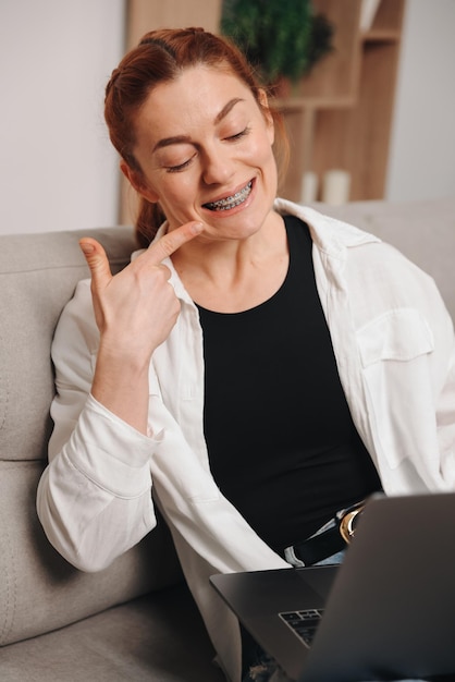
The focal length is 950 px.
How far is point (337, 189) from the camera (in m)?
3.96
